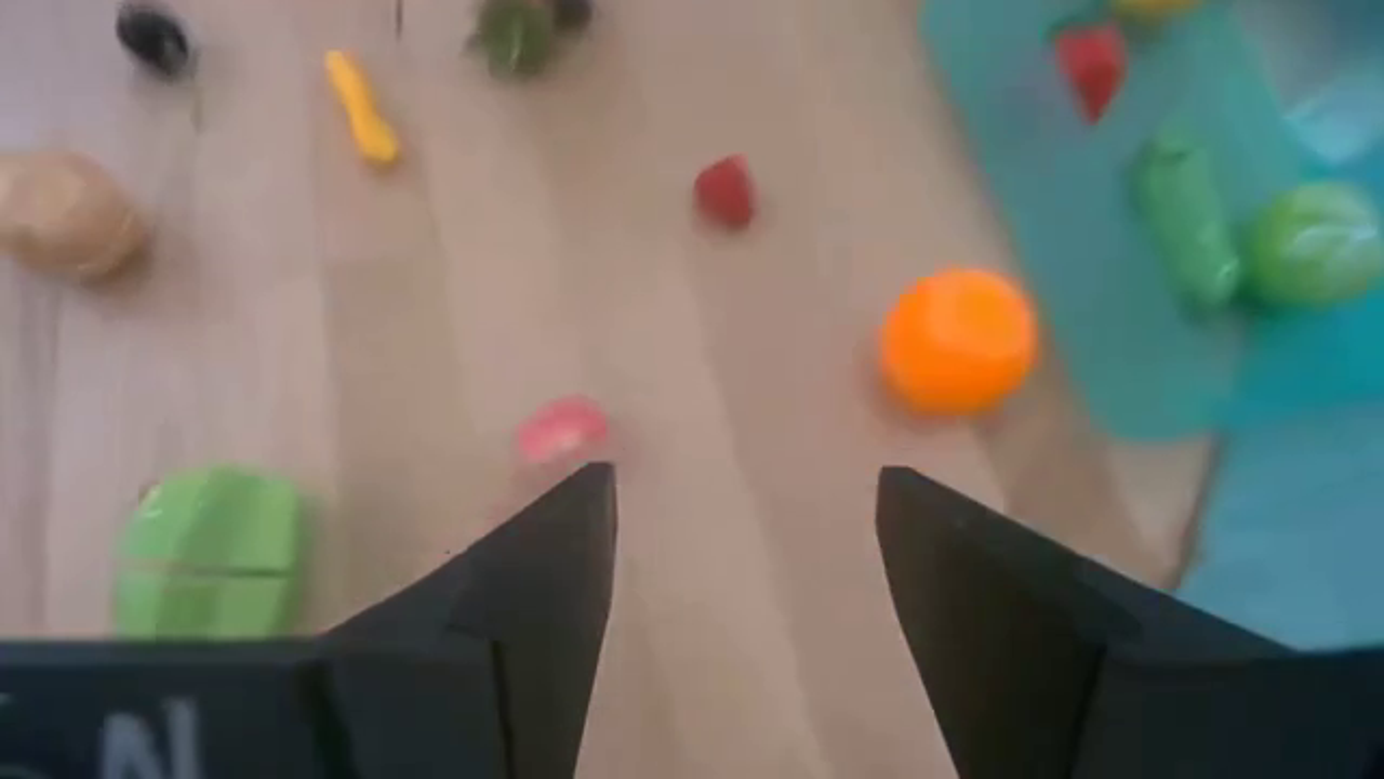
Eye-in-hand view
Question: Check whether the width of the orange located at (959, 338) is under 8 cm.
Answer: yes

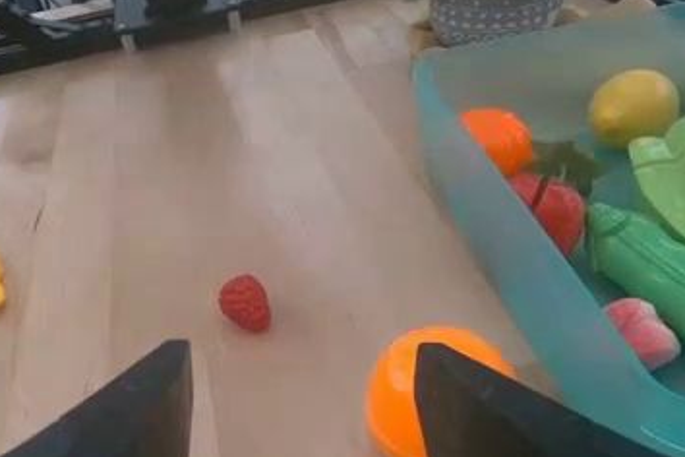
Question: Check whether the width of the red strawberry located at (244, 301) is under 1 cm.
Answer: no

